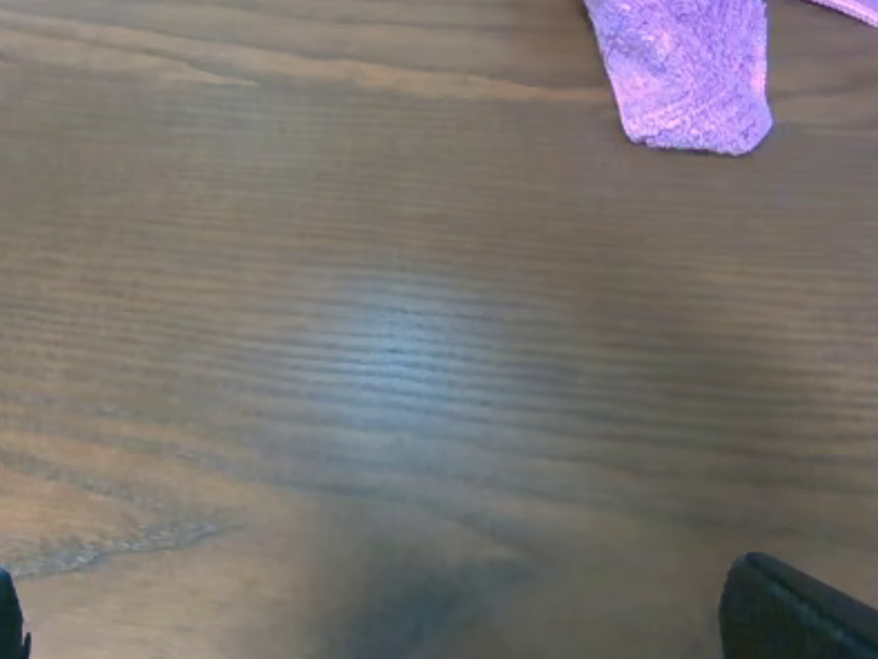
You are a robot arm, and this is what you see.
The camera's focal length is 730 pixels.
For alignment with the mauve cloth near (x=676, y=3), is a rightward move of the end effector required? yes
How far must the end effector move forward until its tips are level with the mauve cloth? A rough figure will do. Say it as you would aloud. twenty-two centimetres
